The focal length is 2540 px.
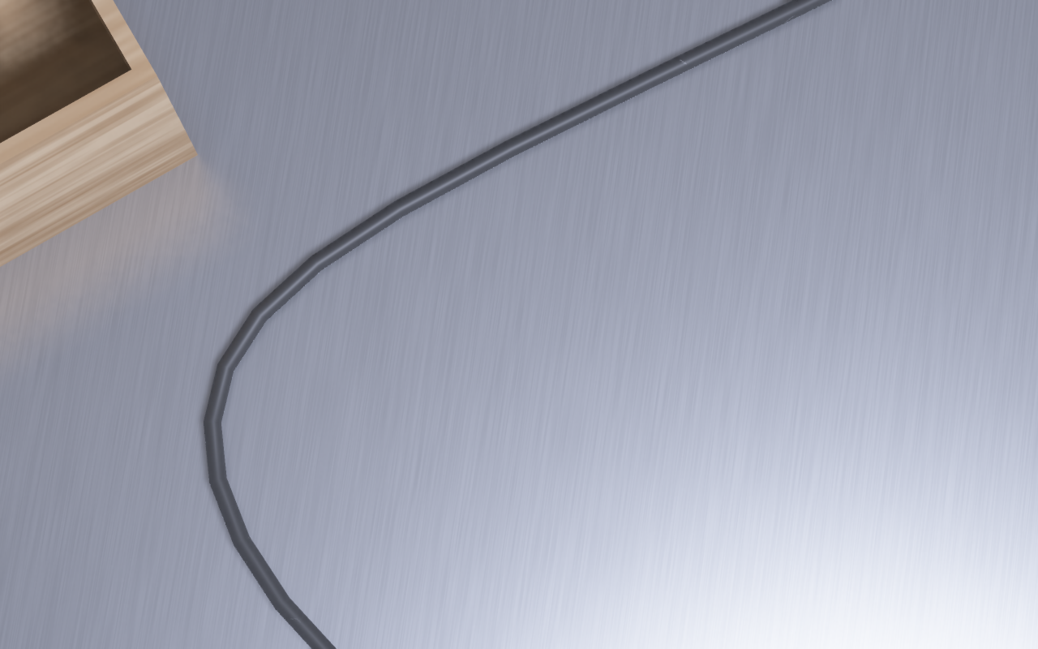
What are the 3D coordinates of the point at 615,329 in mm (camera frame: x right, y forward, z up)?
(29, 767, -2)

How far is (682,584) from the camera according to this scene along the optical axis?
0.753 m

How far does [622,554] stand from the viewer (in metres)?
0.755

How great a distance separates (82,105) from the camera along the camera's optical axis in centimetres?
68.9

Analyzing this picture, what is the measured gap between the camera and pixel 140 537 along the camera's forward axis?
0.756 metres

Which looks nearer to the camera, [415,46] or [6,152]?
[6,152]

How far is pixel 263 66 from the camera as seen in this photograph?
78.2cm

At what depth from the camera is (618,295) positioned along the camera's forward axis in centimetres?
76.9

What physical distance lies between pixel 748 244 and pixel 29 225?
8.49 inches

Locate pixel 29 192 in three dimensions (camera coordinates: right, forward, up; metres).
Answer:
(-0.139, 0.721, 0.037)

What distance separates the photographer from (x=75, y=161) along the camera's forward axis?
28.29 inches

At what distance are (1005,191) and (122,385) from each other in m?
0.274

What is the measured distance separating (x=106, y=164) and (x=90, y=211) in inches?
1.44

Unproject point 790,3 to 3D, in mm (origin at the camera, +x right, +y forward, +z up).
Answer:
(83, 780, 99)

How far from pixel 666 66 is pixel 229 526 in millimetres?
192

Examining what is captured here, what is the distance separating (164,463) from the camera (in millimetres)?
760

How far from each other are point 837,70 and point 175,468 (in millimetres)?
236

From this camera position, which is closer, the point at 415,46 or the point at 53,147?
the point at 53,147

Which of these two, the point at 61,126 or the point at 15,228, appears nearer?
the point at 61,126

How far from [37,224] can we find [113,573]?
0.106 m

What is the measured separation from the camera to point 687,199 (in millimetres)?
774
